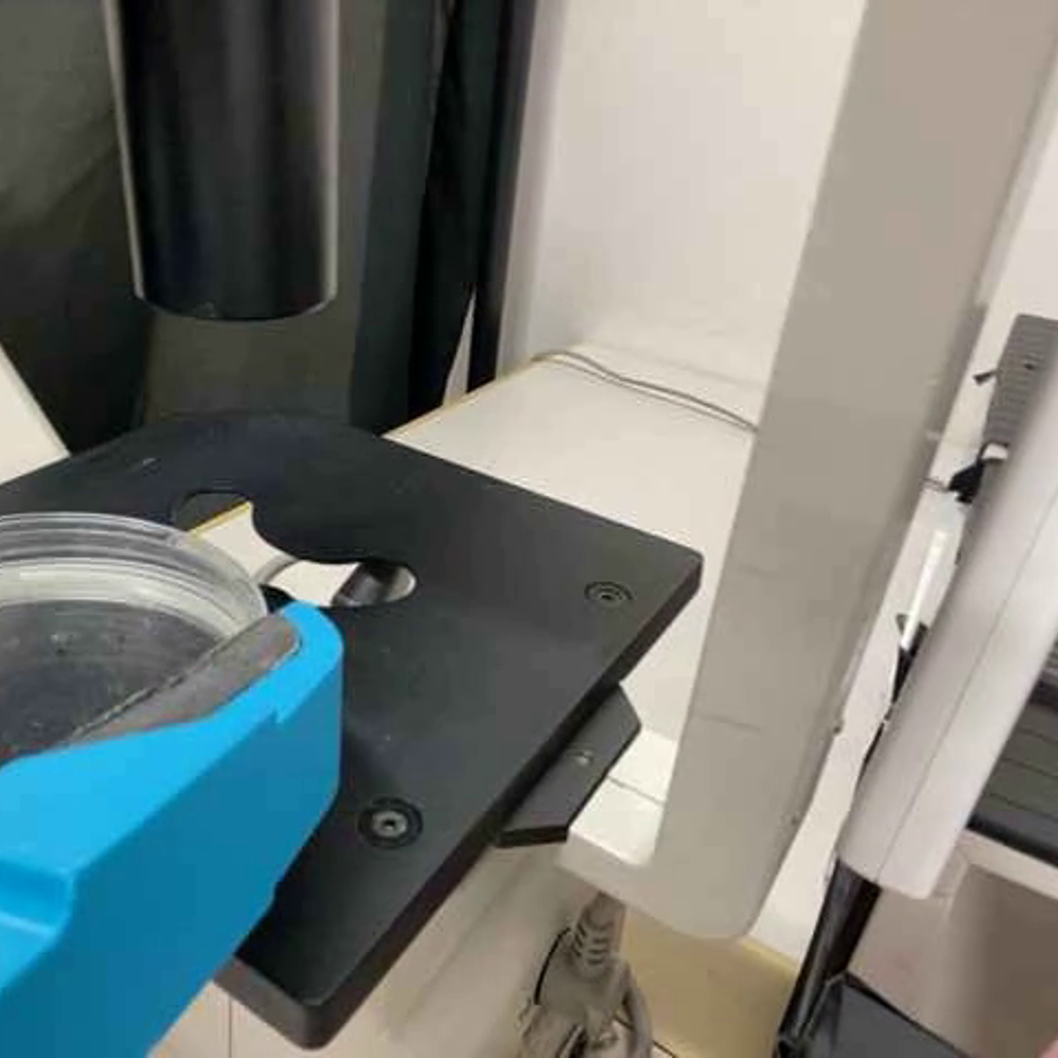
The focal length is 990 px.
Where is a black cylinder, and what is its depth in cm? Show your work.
Position in the image: (228, 82)
Edge pixels: (124, 159), (336, 159)
Apparent size = 336 − 124 = 212 px
True size ≈ 4.2 cm
Depth = focal length × true size / apparent size = 990 × 4.2 / 212 = 19.6 cm
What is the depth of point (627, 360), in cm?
98.1
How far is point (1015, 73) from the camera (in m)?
0.119
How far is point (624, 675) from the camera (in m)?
0.251
